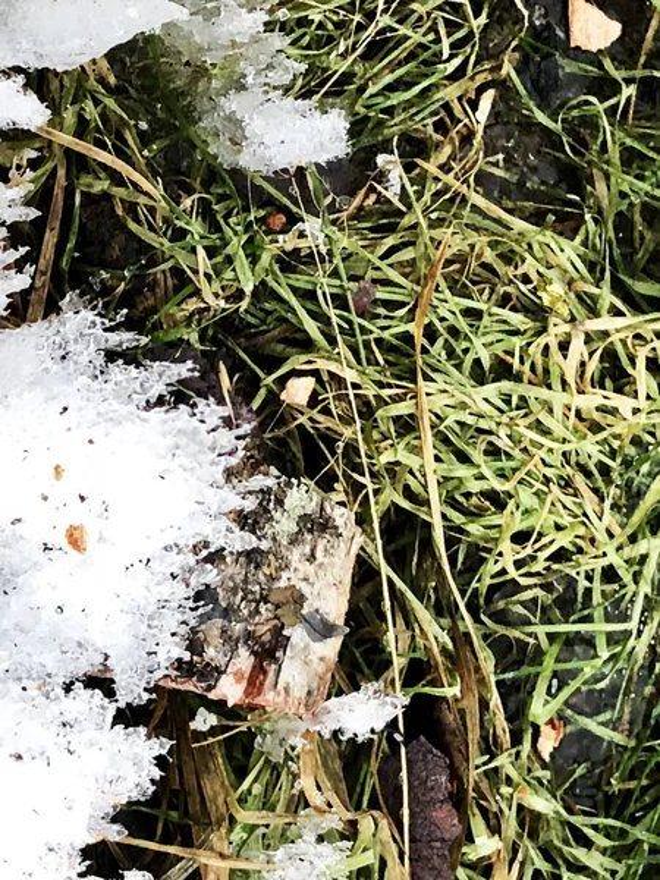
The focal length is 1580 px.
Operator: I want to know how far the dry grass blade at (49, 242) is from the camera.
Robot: approximately 56.3 centimeters
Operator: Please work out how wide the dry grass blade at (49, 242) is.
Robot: approximately 0.5 centimeters
